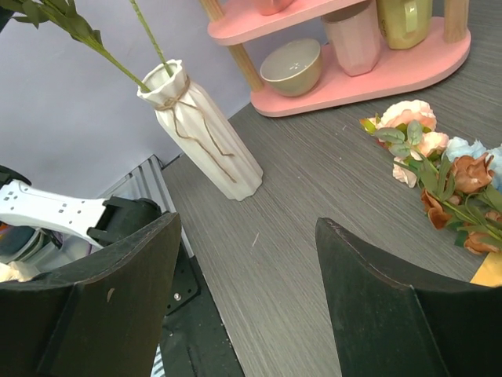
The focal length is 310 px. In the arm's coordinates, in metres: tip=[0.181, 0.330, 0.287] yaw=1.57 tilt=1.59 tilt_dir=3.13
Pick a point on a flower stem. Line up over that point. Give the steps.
Flower stem: at (168, 67)
Where the gripper would land: (357, 352)
Error right in the image ≈ -0.130 m
Error up in the image ≈ 0.298 m
Image right, in the arm's axes = (cos(yaw), sin(yaw)) = (cos(1.57), sin(1.57)) = (0.001, 1.000)
Image up, in the arm's axes = (-sin(yaw), cos(yaw)) = (-1.000, 0.001)
Move = error right × image right + error up × image up = -0.130 × (0.001, 1.000) + 0.298 × (-1.000, 0.001) = (-0.298, -0.130) m
Goal = tip + move = (0.181, 0.330) + (-0.298, -0.130) = (-0.117, 0.200) m
Distance to move = √((-0.298)² + (-0.130)²) = 0.325 m
Lined up before moving (within 0.02 m)? 0.325 ≥ 0.02, so no
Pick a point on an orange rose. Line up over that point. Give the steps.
Orange rose: at (473, 174)
Where the gripper would land: (357, 352)
Error right in the image ≈ 0.155 m
Error up in the image ≈ 0.118 m
Image right, in the arm's axes = (cos(yaw), sin(yaw)) = (cos(1.57), sin(1.57)) = (0.001, 1.000)
Image up, in the arm's axes = (-sin(yaw), cos(yaw)) = (-1.000, 0.001)
Move = error right × image right + error up × image up = 0.155 × (0.001, 1.000) + 0.118 × (-1.000, 0.001) = (-0.118, 0.155) m
Goal = tip + move = (0.181, 0.330) + (-0.118, 0.155) = (0.063, 0.485) m
Distance to move = √((-0.118)² + 0.155²) = 0.195 m
Lined up before moving (within 0.02 m)? 0.195 ≥ 0.02, so no
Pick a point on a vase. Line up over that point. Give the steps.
Vase: at (187, 113)
Where the gripper would land: (357, 352)
Error right in the image ≈ -0.123 m
Error up in the image ≈ 0.249 m
Image right, in the arm's axes = (cos(yaw), sin(yaw)) = (cos(1.57), sin(1.57)) = (0.001, 1.000)
Image up, in the arm's axes = (-sin(yaw), cos(yaw)) = (-1.000, 0.001)
Move = error right × image right + error up × image up = -0.123 × (0.001, 1.000) + 0.249 × (-1.000, 0.001) = (-0.249, -0.123) m
Goal = tip + move = (0.181, 0.330) + (-0.249, -0.123) = (-0.068, 0.207) m
Distance to move = √((-0.249)² + (-0.123)²) = 0.278 m
Lined up before moving (within 0.02 m)? 0.278 ≥ 0.02, so no
